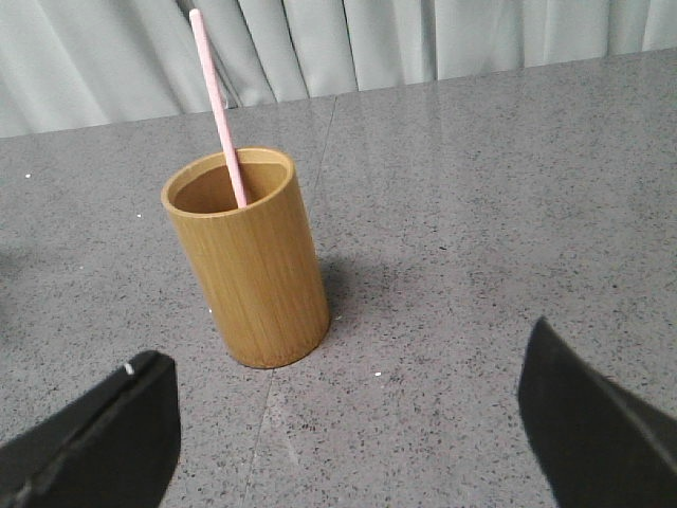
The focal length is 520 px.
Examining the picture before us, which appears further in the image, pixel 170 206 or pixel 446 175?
pixel 446 175

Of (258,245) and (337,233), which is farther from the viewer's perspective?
(337,233)

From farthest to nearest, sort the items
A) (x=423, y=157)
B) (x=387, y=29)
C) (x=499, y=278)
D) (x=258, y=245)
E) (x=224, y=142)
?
(x=387, y=29) → (x=423, y=157) → (x=499, y=278) → (x=224, y=142) → (x=258, y=245)

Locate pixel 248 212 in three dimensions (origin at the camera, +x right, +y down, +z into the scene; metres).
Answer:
(-0.048, -0.016, 0.287)

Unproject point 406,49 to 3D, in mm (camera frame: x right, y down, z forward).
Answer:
(96, -258, 702)

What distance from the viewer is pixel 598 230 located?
1.366 feet

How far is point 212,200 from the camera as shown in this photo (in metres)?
0.354

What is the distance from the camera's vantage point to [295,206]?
313 mm

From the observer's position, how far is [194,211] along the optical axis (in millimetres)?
339

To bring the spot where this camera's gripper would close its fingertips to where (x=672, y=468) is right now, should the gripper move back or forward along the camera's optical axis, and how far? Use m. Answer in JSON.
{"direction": "back", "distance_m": 0.050}

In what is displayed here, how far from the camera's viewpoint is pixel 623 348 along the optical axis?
12.84 inches

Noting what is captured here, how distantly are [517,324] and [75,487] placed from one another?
1.060ft

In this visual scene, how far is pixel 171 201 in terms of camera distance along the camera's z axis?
315mm

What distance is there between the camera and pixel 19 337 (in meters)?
0.437

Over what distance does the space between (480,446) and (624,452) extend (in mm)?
234

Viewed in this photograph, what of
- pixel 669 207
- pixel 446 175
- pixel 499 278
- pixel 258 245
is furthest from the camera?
pixel 446 175

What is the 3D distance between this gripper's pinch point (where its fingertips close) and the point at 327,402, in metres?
0.227

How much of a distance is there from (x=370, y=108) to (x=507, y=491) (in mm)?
510

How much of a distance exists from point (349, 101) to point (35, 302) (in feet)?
1.471

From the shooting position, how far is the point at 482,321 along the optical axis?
363 mm

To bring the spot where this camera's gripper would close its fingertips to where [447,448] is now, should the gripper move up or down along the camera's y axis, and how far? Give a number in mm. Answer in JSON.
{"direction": "down", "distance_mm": 84}

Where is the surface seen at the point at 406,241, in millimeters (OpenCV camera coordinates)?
(62, 0, 448)

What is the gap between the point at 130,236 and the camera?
533 mm

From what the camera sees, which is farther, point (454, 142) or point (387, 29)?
point (387, 29)

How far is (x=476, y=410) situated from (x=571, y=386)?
0.234 metres

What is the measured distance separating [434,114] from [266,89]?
0.831 feet

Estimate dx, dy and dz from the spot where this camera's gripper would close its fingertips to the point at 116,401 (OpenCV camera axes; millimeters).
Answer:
(-40, -4, -26)
